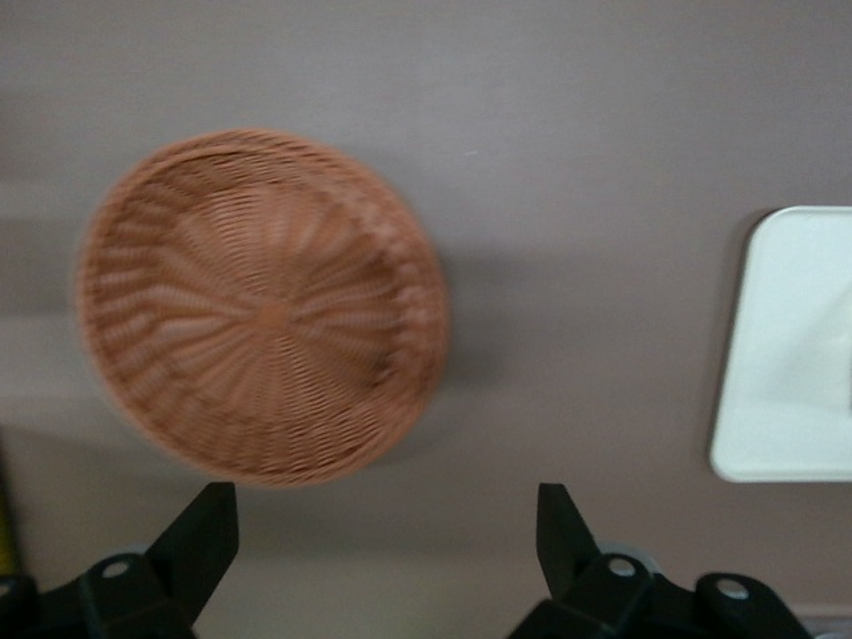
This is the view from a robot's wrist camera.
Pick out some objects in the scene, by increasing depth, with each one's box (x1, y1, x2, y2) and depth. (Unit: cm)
- brown wicker basket: [77, 129, 447, 486], 44.9 cm
- white plastic tray: [711, 206, 852, 482], 49.4 cm

